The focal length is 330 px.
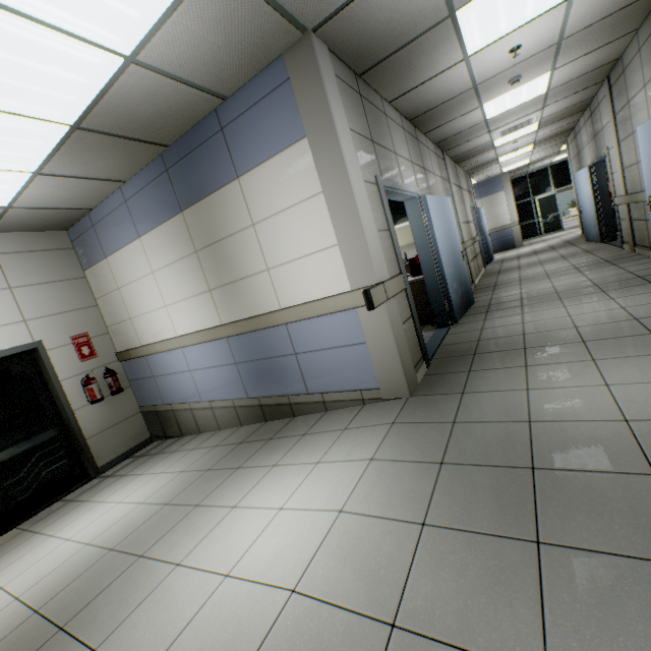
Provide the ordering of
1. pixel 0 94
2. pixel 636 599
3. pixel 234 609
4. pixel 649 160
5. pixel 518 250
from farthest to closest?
pixel 518 250 > pixel 649 160 > pixel 0 94 > pixel 234 609 > pixel 636 599

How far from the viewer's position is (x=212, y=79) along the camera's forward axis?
2891 mm

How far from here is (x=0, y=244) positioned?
4672 millimetres

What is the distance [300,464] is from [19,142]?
380cm

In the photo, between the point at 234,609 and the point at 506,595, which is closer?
the point at 506,595

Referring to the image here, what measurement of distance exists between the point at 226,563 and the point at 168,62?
3571mm

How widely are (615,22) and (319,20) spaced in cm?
420

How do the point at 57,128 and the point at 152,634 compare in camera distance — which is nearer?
the point at 152,634

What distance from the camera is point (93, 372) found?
535 cm

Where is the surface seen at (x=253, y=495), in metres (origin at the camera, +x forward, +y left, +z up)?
(2.54, 0.56, -1.33)

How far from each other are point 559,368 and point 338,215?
237 centimetres

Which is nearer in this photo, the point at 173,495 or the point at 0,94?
the point at 0,94

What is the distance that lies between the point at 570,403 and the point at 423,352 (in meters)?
1.56

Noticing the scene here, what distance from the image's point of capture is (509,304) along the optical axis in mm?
5441

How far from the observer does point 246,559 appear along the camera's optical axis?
1.87m

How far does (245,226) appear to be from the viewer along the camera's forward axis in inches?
141

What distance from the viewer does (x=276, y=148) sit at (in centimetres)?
314

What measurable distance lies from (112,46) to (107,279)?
379cm

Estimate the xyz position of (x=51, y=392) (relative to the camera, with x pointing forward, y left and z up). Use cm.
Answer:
(503, 424, -103)

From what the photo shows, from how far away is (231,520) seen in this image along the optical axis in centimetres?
233

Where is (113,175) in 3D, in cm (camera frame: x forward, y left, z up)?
(403, 263, 186)

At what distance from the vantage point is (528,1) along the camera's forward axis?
315cm

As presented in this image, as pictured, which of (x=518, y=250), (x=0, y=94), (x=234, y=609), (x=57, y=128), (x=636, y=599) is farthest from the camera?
(x=518, y=250)
